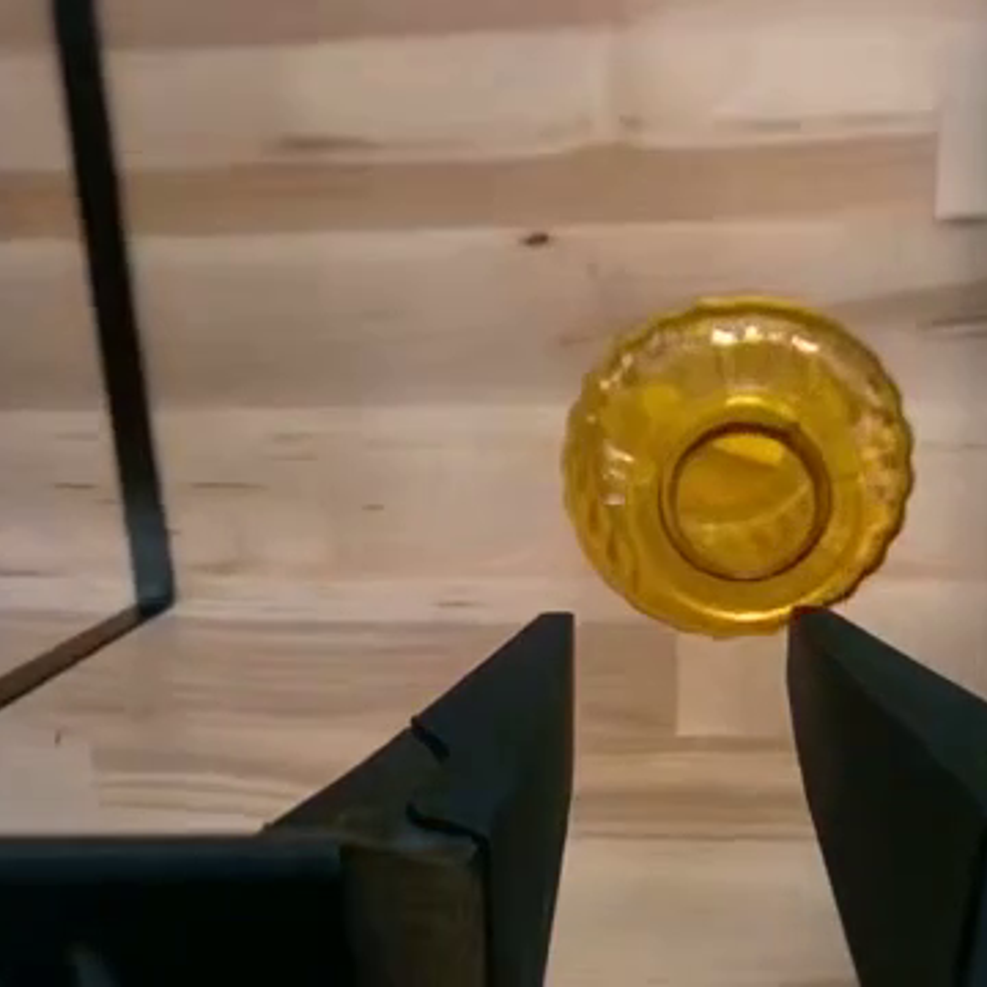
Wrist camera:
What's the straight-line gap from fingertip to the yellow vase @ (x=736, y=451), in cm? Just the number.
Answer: 3.8
